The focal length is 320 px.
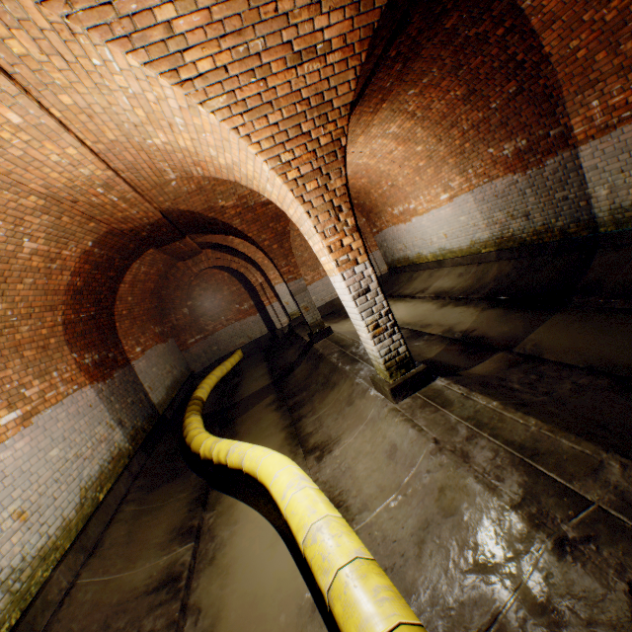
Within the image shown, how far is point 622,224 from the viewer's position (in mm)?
5367

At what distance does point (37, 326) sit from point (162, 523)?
3.70 meters

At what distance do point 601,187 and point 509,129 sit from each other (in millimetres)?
2007

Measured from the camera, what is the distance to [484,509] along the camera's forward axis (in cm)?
231

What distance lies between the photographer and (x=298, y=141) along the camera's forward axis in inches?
131

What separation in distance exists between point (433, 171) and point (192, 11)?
7732 millimetres

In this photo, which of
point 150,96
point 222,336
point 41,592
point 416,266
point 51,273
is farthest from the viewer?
point 222,336

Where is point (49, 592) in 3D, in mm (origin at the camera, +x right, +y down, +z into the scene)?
(-2908, 3016, 3453)

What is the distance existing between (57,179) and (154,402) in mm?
6197

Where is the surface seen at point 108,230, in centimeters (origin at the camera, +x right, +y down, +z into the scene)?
(-400, -165, 609)

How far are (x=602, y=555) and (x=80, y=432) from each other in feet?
21.5

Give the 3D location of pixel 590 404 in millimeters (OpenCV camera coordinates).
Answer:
(2637, 851, 3041)

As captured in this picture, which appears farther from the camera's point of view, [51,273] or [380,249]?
[380,249]

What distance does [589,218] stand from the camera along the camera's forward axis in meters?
5.79

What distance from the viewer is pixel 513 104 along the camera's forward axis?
582cm

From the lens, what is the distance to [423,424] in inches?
135

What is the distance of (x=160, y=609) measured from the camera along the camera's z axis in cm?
320

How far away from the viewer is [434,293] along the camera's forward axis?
922 centimetres

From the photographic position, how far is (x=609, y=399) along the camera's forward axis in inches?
119

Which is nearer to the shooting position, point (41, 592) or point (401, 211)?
point (41, 592)

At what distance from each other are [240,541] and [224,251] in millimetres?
10842

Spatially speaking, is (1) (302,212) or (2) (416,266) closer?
(1) (302,212)

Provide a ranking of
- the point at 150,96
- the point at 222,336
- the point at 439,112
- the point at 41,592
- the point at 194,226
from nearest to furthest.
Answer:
1. the point at 150,96
2. the point at 41,592
3. the point at 439,112
4. the point at 194,226
5. the point at 222,336
